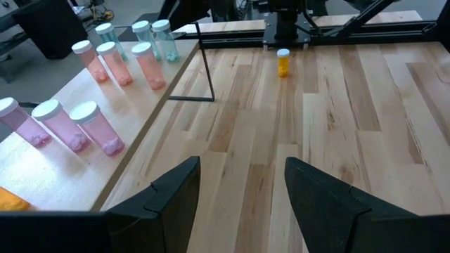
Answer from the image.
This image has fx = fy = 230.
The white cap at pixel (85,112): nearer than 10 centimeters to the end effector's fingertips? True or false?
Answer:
False
